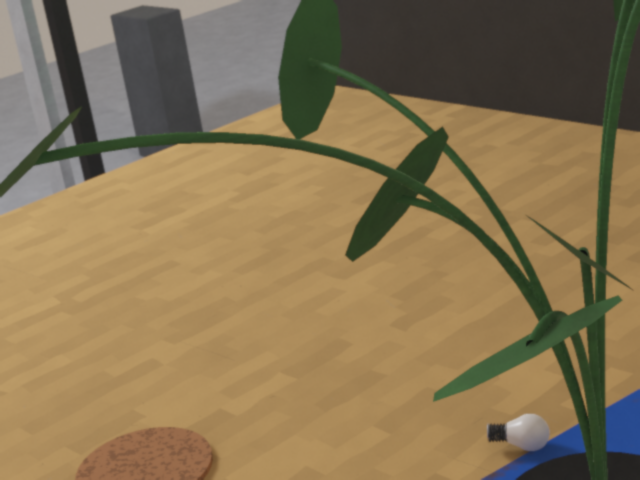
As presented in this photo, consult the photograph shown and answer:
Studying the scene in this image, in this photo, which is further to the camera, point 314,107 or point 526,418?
point 526,418

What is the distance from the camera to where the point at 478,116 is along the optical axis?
1333mm

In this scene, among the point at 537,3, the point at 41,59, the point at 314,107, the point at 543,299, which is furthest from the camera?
the point at 41,59

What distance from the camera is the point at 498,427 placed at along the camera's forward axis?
72.7 centimetres

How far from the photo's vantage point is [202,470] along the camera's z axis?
752mm

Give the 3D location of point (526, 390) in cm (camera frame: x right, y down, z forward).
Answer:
(13.6, 9.9, 79.2)

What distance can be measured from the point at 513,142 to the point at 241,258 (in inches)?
13.50

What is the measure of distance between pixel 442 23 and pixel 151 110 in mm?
2532

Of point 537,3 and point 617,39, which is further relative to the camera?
point 537,3

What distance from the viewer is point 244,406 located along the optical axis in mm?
825

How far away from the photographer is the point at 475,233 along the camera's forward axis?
0.459 meters

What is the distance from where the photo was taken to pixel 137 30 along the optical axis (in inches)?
144.94

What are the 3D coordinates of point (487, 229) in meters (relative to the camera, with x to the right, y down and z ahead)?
(0.146, -0.009, 1.043)

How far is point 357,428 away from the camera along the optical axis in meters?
0.779

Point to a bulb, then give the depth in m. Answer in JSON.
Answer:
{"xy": [521, 432], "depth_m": 0.717}

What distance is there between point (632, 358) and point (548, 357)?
5.6 cm

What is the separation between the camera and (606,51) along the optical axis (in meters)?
1.207

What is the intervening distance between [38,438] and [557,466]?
1.318 ft
